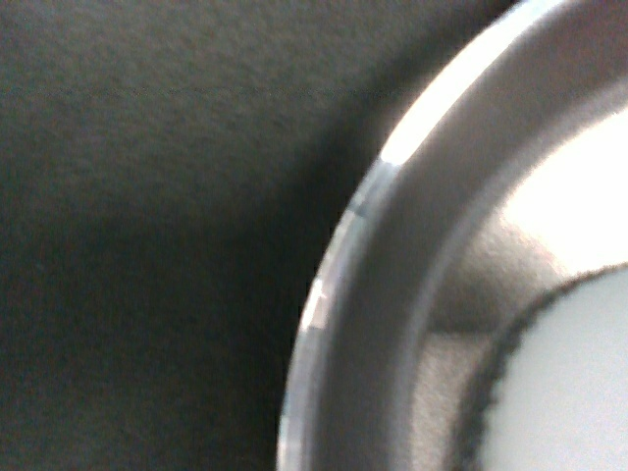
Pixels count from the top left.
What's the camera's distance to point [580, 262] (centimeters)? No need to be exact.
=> about 14 centimeters
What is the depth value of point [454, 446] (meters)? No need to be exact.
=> about 0.15 meters
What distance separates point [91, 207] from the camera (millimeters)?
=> about 151 millimeters
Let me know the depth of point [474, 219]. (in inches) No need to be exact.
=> about 6 inches
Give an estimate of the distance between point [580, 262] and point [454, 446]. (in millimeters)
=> about 54 millimeters
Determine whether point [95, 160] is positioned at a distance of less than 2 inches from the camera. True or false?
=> false
